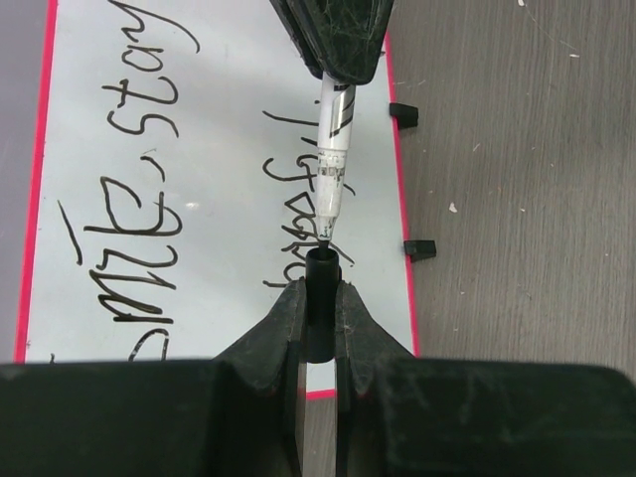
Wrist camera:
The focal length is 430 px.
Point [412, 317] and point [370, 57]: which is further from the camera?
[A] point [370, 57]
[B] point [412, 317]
[B]
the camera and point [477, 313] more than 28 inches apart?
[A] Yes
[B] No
[B]
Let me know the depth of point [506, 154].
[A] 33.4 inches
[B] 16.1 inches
[B]
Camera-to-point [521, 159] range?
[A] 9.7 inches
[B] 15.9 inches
[B]
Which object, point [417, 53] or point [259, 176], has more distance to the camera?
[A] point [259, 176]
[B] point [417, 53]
[B]
